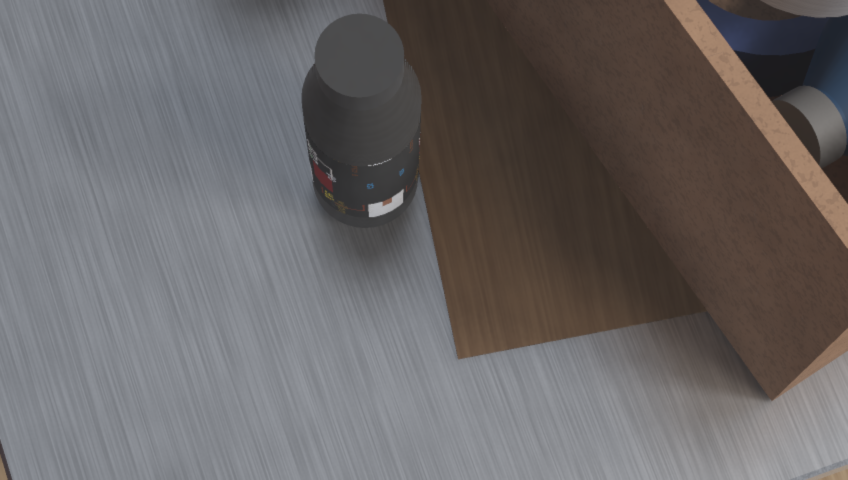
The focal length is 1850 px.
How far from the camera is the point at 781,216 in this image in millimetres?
600

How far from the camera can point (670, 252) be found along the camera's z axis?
73.4cm

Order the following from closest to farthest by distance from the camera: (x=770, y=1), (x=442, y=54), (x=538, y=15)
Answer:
(x=770, y=1), (x=538, y=15), (x=442, y=54)

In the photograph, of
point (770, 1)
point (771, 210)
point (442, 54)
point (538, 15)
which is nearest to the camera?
point (771, 210)

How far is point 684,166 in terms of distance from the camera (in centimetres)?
65.9

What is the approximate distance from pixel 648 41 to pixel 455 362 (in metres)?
0.17

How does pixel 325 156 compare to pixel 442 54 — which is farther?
pixel 442 54

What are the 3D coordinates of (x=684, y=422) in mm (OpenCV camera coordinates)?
(102, 71, 723)

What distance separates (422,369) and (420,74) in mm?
123

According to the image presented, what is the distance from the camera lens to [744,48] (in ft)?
2.33

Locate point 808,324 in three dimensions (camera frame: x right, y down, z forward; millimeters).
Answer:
(132, 29, 635)

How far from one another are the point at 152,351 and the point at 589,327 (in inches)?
6.77

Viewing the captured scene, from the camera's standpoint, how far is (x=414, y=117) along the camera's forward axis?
65.5 cm

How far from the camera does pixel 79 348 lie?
727 mm

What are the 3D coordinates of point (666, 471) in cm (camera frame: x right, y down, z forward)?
(9.4, 9.0, 71.7)

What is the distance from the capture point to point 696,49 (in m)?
0.58

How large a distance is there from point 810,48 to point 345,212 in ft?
0.62

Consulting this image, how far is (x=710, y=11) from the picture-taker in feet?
2.34

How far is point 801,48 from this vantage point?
710 millimetres

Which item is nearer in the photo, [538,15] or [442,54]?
[538,15]

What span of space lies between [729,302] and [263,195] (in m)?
0.19

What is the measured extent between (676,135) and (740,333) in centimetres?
10.1
